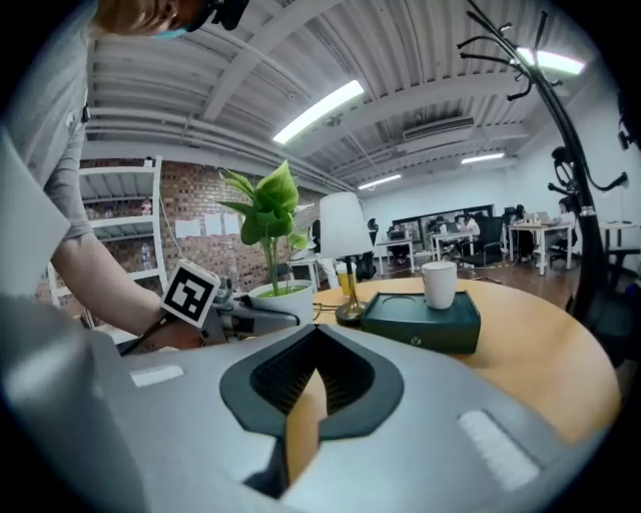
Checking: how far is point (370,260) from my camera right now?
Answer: 2.112 m
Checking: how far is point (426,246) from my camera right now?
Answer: 4.708 m
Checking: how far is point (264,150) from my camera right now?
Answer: 2.129 m
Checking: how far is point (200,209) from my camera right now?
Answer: 1.732 m
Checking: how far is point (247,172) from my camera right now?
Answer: 2.332 m
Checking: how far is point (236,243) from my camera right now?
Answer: 2.127 m
